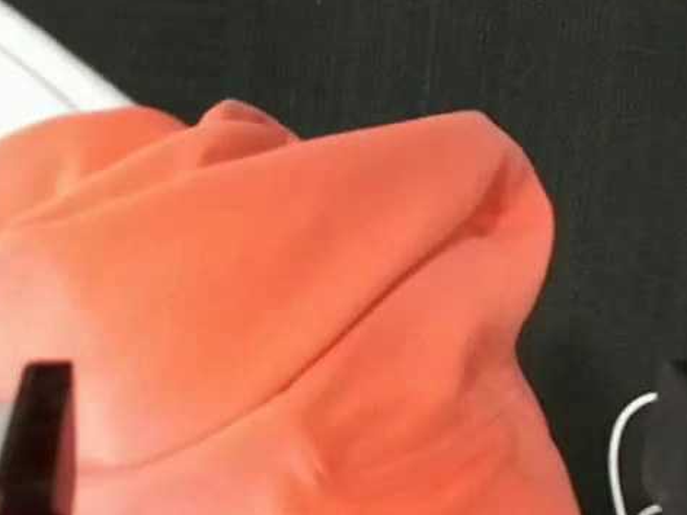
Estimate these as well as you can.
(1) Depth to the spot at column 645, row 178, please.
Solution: Looking through the camera, the spot at column 645, row 178 is about 138 cm away.
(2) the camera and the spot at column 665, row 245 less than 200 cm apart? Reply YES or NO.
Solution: YES
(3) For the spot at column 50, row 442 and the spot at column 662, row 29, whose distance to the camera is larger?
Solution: Between the spot at column 50, row 442 and the spot at column 662, row 29, the more distant from the lens is the spot at column 662, row 29.
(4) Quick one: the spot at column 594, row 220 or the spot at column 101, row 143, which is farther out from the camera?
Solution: As for the spot at column 101, row 143 and the spot at column 594, row 220, the farther away is the spot at column 594, row 220.
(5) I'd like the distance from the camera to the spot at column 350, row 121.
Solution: The estimated depth of the spot at column 350, row 121 from the camera is 139 cm.
